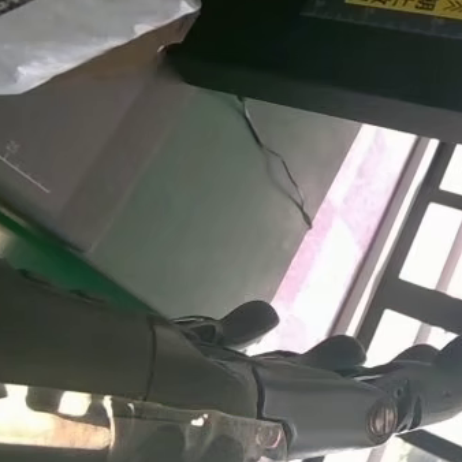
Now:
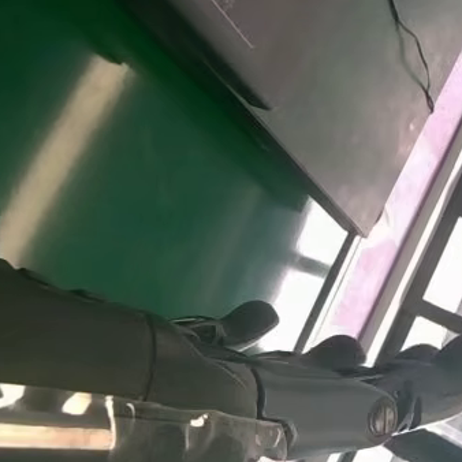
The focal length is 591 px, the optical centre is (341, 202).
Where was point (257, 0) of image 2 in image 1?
[53, 143]
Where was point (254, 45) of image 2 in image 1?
[53, 190]
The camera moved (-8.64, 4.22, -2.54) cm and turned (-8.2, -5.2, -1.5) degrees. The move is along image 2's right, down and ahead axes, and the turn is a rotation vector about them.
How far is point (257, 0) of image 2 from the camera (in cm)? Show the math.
Match in image 1: (53, 143)
Lens distortion: small
Corrected for the turn = (53, 143) rotated by (8.2, 5.2, 1.5) degrees = (113, 53)
Shift in x = 113 - 257 = -144 px
Pixels from centre = 113 - 341 = -228 px
Depth = (focal length × move right - pixels from centre × move ahead) / shift = (591 × (-8.64) - (-228) × (-2.54)) / (-144) = (-5106.24 - 579.12) / (-144) = -5685.36 / (-144) = 39.5 cm
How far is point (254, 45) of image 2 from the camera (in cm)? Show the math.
Match in image 1: (53, 190)
Lens distortion: small
Corrected for the turn = (53, 190) rotated by (8.2, 5.2, 1.5) degrees = (115, 100)
Shift in x = 115 - 254 = -139 px
Pixels from centre = 115 - 341 = -226 px
Depth = (focal length × move right - pixels from centre × move ahead) / shift = (591 × (-8.64) - (-226) × (-2.54)) / (-139) = (-5106.24 - 574.04) / (-139) = -5680.28 / (-139) = 40.9 cm
